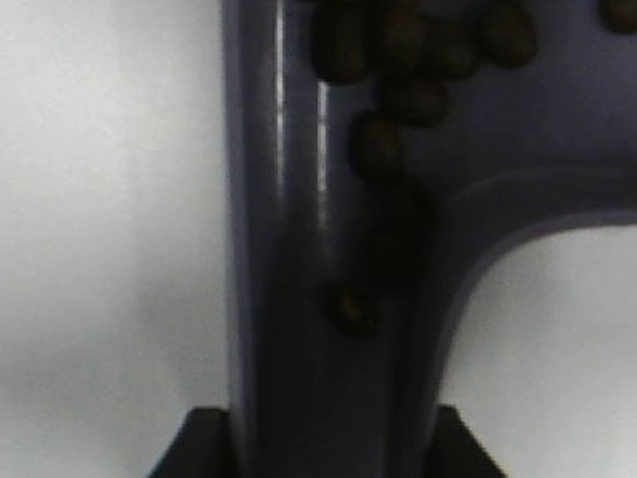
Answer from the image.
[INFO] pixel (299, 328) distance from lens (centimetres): 11.8
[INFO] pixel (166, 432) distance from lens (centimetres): 13.6
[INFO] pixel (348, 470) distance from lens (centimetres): 12.3
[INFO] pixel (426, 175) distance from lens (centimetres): 11.6
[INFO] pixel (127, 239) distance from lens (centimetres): 12.7
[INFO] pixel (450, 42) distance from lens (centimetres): 10.9
